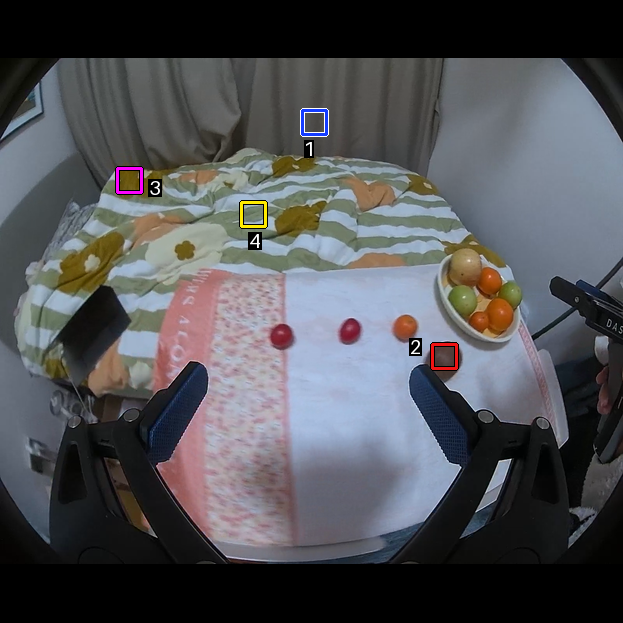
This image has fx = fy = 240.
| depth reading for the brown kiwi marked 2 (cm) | 28.2 |
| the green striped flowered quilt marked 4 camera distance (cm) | 78.5 |
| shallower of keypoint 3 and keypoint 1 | keypoint 3 |
